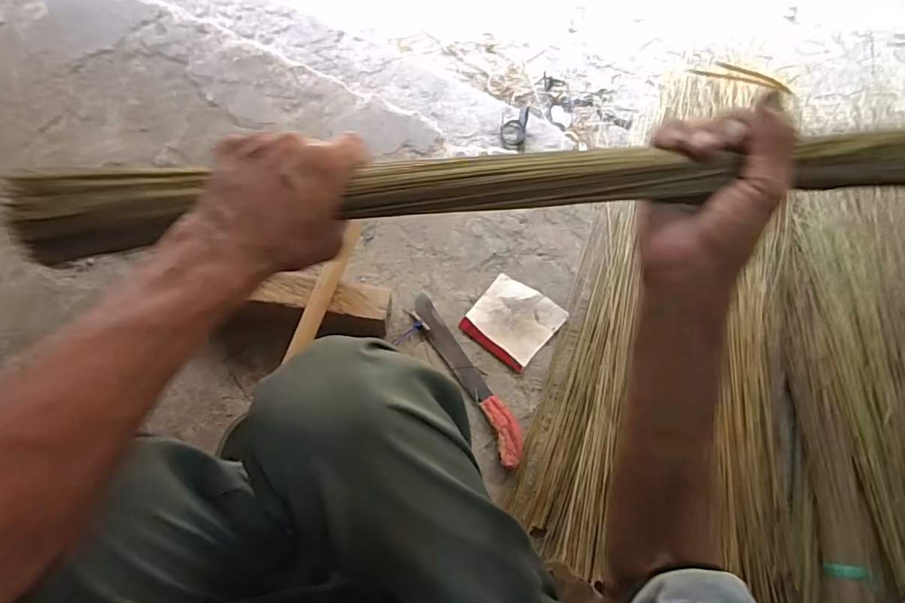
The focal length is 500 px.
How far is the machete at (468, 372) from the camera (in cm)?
80.2
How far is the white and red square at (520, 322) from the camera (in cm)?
82.6
